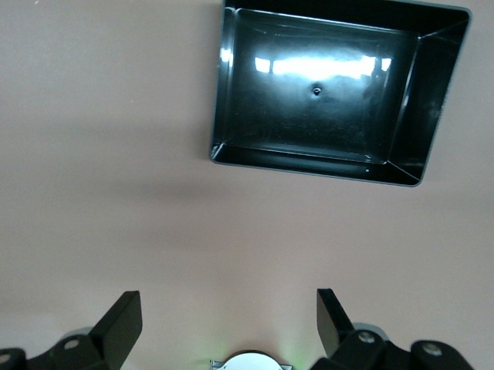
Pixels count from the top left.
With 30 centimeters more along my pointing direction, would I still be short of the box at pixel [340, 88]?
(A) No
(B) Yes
B
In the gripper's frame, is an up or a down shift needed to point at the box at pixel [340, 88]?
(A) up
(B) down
A
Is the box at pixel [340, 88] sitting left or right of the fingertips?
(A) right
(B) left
A
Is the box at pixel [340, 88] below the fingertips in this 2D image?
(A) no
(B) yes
A
